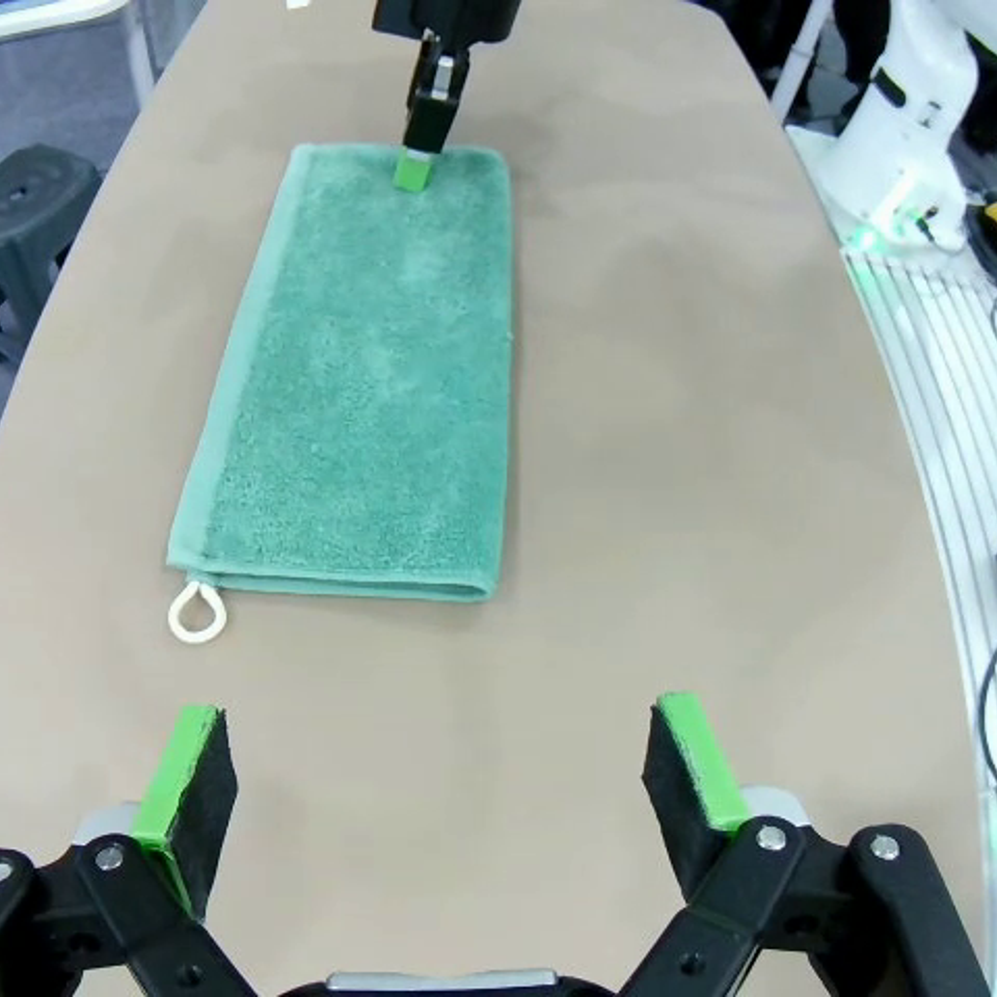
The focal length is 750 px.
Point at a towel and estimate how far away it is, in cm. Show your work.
Location: (368, 383)
Edges: (222, 364), (509, 376)
Size in pixels = √((509 - 222)² + (376 - 364)²) = 287 px
Real size ≈ 17.2 cm
Distance = focal length × real size / size in pixels = 750 × 17.2 / 287 = 44.9 cm
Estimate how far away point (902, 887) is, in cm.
7.6
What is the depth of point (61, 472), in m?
0.40
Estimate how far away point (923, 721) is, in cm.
35.9
